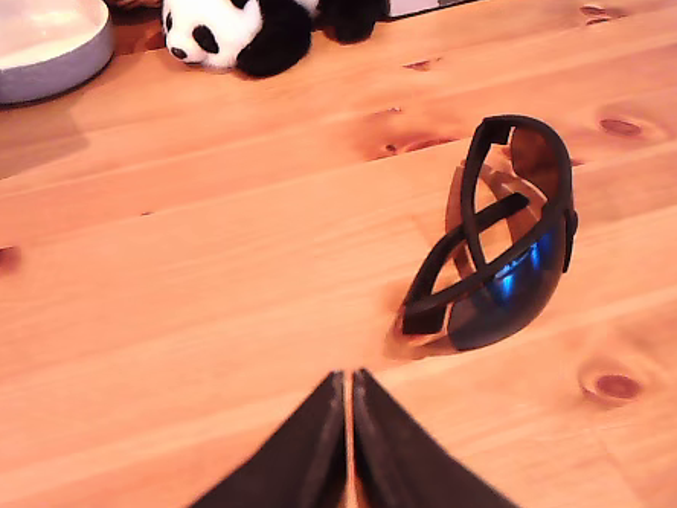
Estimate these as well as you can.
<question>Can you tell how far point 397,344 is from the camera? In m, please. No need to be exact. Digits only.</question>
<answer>0.28</answer>
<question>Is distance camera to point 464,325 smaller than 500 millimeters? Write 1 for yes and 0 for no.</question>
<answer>1</answer>
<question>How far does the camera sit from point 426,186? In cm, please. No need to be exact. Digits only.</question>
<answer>35</answer>
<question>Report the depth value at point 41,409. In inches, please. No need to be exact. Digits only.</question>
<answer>11</answer>
